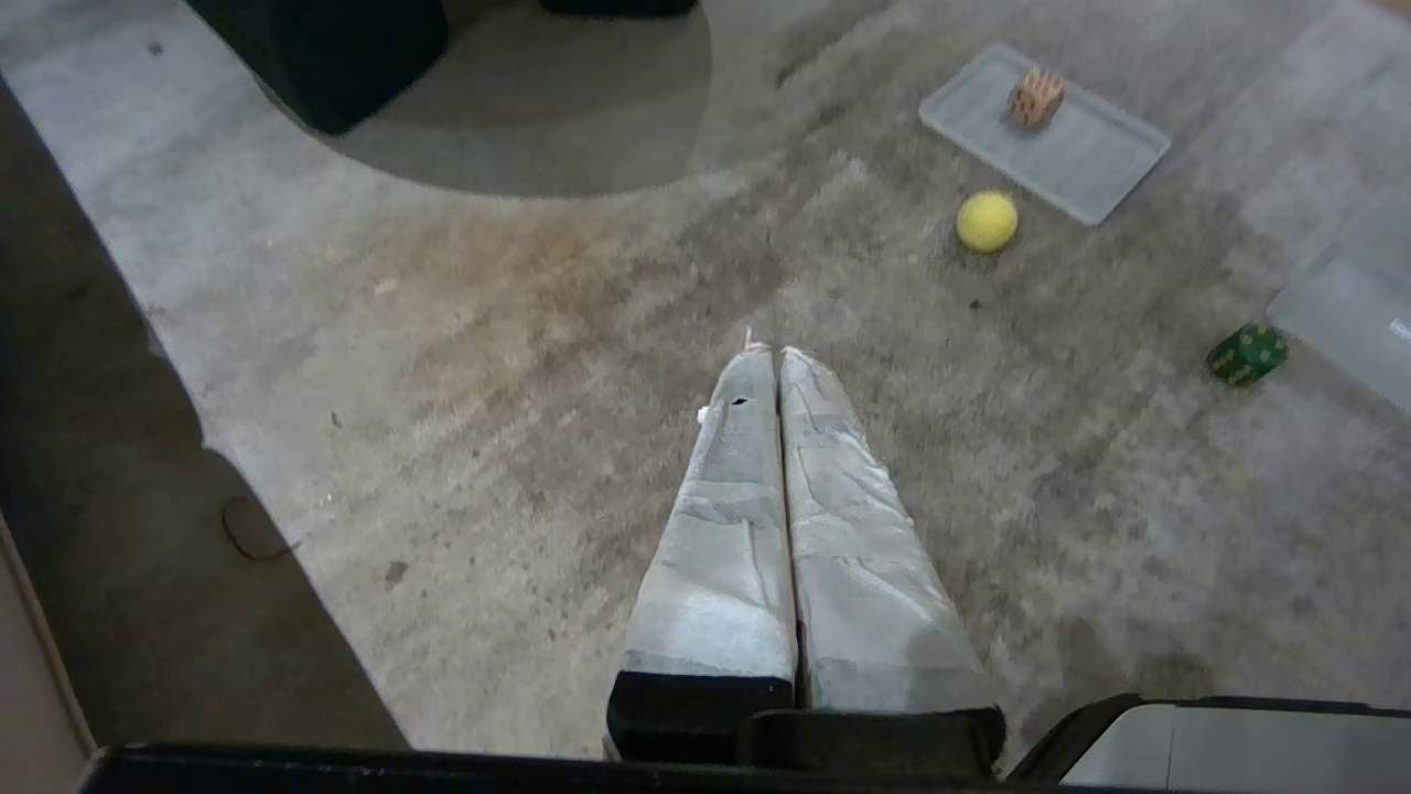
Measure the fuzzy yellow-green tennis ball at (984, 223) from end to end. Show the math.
Real size ≈ 6.8 cm
Edge pixels: (964, 243), (1009, 199)
Size in pixels = √((1009 - 964)² + (243 - 199)²) = 63 px
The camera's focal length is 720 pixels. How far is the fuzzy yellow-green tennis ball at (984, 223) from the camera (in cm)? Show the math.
Distance = focal length · real size / size in pixels = 720 · 6.8 / 63 = 77.7 cm
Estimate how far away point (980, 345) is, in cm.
78.6
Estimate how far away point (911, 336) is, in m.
0.792
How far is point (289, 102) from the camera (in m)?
0.883
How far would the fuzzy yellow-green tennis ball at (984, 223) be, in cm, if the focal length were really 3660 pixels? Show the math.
Distance = focal length · real size / size in pixels = 3660 · 6.8 / 63 = 395.0 cm
